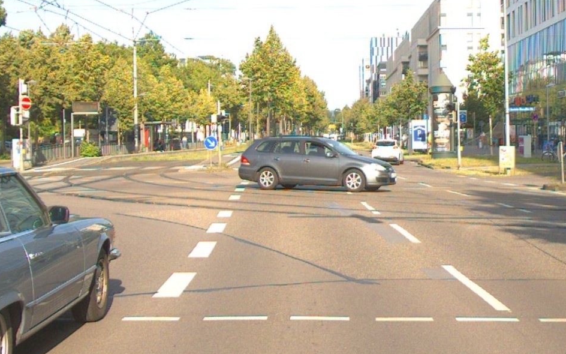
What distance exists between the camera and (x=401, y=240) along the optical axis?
13462 mm

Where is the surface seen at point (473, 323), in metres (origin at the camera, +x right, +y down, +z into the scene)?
(1.56, 1.14, 7.85)

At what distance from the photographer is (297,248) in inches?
508

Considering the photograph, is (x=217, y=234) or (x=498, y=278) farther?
(x=217, y=234)

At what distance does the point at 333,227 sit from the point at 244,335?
8.28 metres

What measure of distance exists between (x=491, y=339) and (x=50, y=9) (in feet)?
93.3

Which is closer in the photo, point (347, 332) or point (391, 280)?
point (347, 332)

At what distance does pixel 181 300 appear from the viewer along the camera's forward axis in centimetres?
908

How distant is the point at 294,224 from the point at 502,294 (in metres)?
7.36

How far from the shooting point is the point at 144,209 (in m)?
20.1

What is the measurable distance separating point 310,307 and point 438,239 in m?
5.70

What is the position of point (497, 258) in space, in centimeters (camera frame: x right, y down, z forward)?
(265, 96, 1185)

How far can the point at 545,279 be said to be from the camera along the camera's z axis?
994 centimetres

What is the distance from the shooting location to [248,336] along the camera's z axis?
7.47 m

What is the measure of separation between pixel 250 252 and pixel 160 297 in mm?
3393

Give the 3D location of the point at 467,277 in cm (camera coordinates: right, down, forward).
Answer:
(198, 103, 1030)

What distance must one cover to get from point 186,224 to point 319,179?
34.3ft

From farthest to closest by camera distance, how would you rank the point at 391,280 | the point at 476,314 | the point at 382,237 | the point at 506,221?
the point at 506,221 > the point at 382,237 > the point at 391,280 > the point at 476,314

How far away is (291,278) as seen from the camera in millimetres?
10400

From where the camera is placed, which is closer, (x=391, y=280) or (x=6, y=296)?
(x=6, y=296)

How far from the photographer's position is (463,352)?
675cm

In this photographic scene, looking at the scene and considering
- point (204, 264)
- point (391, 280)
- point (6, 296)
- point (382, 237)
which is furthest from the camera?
point (382, 237)

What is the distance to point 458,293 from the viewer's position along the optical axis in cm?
925
